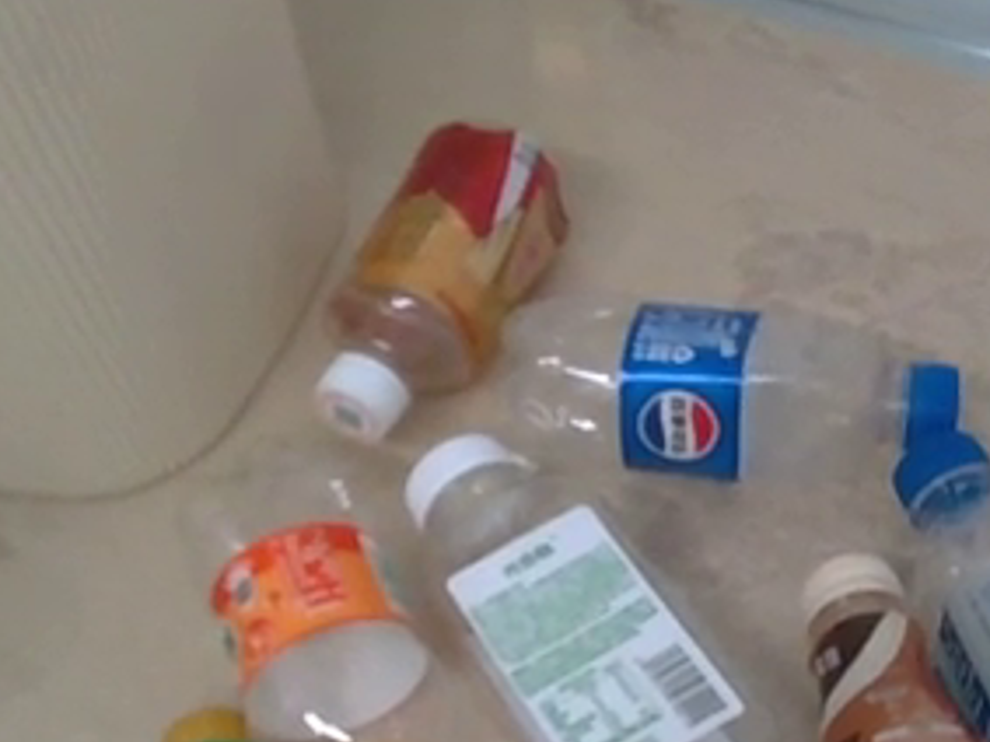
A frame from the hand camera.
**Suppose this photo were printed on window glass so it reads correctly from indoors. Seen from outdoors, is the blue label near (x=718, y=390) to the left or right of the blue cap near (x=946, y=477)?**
right

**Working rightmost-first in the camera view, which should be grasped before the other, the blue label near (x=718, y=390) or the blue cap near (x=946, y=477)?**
the blue cap

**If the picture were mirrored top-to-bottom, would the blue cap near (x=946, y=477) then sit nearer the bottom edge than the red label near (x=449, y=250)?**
no

